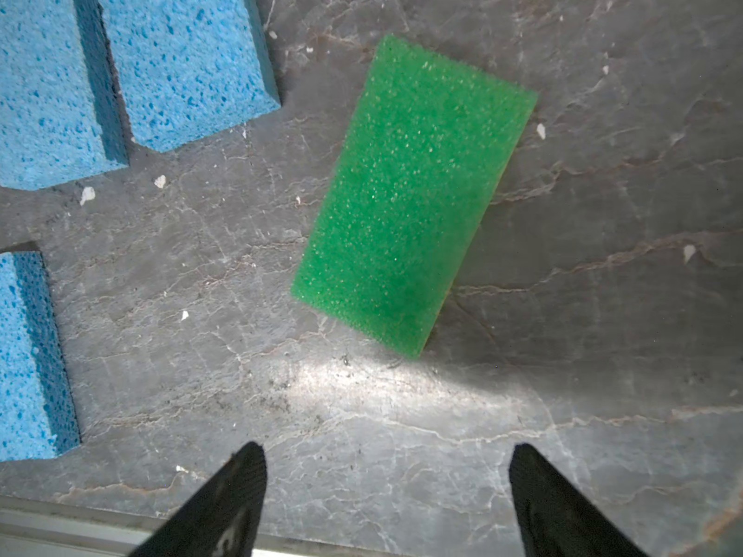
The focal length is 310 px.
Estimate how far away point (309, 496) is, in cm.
17.8
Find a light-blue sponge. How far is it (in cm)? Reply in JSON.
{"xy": [35, 41], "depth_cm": 16.6}
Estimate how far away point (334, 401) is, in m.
0.17
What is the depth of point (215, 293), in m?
0.18
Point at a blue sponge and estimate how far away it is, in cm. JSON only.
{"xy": [20, 424], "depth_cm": 19.6}
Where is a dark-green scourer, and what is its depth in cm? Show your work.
Pixel: (438, 124)
Edge pixels: (336, 168), (477, 227)
Size in the image = sqrt((477 - 336)^2 + (227 - 168)^2) = 153 px
True size: about 6.7 cm
Depth = focal length * true size / size in the image = 310 * 6.7 / 153 = 13.6 cm
